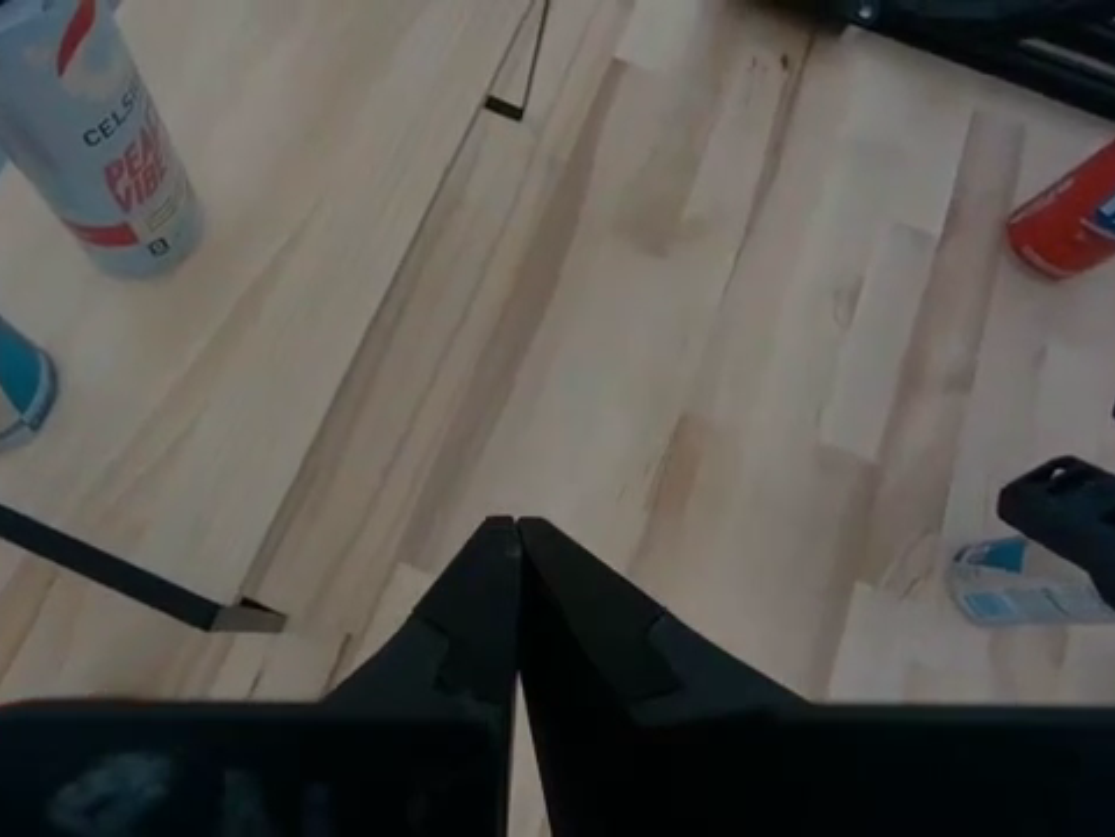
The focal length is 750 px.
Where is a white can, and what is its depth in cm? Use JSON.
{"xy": [33, 59], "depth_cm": 22.2}
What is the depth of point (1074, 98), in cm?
59.8
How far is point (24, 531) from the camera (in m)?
0.281
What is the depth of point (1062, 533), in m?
0.299
